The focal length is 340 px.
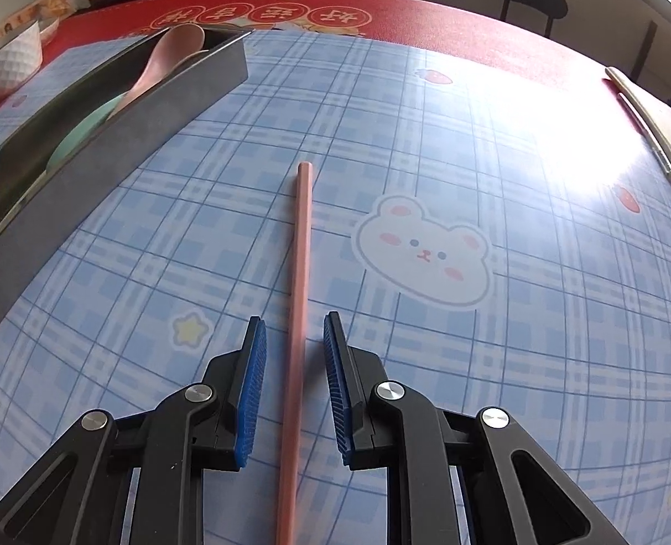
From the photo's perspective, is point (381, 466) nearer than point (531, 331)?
Yes

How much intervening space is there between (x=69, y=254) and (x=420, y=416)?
0.581 ft

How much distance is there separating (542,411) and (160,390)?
15.5 cm

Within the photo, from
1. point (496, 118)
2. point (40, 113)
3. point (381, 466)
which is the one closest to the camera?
point (381, 466)

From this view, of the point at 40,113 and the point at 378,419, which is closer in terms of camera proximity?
the point at 378,419

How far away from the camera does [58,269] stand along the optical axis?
135 millimetres

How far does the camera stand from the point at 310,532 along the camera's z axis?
0.306ft

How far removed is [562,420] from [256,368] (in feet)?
0.42

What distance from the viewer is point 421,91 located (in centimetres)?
22.0

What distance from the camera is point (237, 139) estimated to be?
184 millimetres

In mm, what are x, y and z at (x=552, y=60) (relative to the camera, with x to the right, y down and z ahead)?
(277, -246, 295)

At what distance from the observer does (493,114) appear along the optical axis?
212 millimetres

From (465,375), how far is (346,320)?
53mm

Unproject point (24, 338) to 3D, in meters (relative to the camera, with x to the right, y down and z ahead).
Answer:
(-0.152, 0.038, 0.115)

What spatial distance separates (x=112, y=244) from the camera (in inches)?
5.69

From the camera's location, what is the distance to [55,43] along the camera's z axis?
1.068 feet

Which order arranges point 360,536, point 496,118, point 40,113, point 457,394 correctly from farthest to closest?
point 496,118 → point 40,113 → point 457,394 → point 360,536

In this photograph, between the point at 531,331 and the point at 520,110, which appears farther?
the point at 520,110

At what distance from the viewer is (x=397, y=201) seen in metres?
0.17

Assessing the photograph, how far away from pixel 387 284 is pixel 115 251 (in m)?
0.13

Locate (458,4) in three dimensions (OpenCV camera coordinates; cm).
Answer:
(43.7, -84.7, 80.7)

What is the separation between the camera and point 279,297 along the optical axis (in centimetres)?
13.7

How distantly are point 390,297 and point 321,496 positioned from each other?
0.08 m
